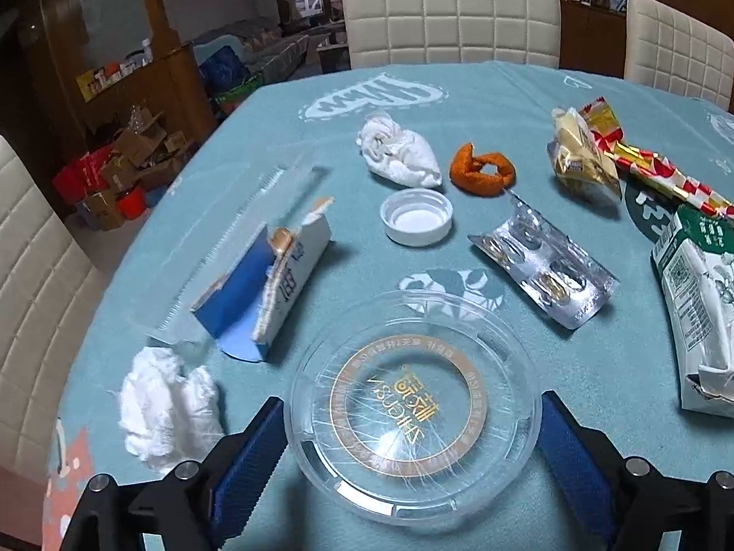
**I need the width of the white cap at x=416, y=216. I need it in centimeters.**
4.1 centimeters

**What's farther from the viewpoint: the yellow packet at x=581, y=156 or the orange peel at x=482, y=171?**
the orange peel

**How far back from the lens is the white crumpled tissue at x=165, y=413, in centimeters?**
9.9 centimeters

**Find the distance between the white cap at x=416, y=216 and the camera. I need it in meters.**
0.197 meters

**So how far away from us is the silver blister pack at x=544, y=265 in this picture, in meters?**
0.164 meters

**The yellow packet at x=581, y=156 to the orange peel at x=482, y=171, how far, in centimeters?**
6.9 centimeters

